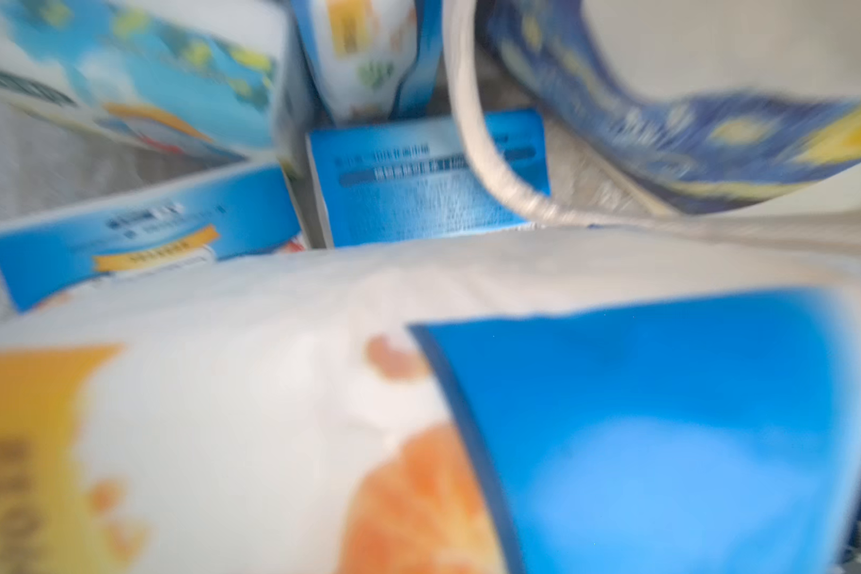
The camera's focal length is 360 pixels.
[request] pointing line of jaws within 4 cm of the blue-backed pack @ (398, 188)
[reply] no
[request] What advance is still needed to bring the fingertips level with the blue-backed pack @ (398, 188) (cm)? Reply in plain English.
[reply] About 14.4 cm along the axis.
